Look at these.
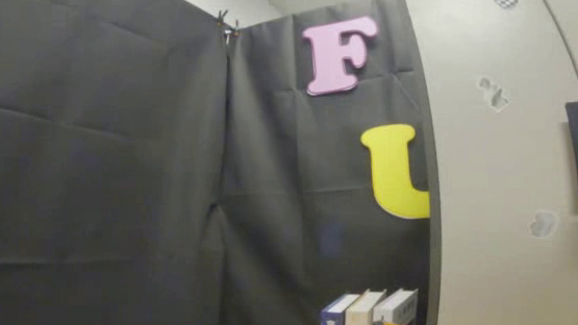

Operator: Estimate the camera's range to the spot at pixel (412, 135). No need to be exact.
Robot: 1023 mm
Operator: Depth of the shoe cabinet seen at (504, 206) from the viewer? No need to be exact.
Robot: 431 mm
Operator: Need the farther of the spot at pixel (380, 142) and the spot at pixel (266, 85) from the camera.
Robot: The spot at pixel (266, 85)
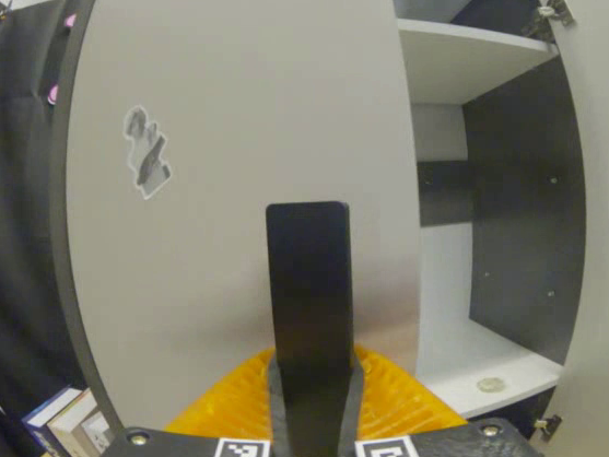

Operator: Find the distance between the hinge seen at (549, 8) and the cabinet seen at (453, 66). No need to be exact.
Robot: 163 mm
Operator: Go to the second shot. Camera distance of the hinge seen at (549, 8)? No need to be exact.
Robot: 256 mm
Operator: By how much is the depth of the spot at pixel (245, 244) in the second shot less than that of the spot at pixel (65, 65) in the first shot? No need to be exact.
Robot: 596 mm
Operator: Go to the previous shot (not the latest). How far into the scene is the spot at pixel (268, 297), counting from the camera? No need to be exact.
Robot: 1161 mm
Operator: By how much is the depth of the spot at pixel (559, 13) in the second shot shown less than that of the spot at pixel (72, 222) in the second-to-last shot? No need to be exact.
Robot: 533 mm
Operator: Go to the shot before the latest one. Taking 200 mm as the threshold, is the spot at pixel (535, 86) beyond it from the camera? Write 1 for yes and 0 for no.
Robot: 1
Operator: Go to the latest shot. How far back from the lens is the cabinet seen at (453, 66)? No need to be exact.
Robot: 368 mm
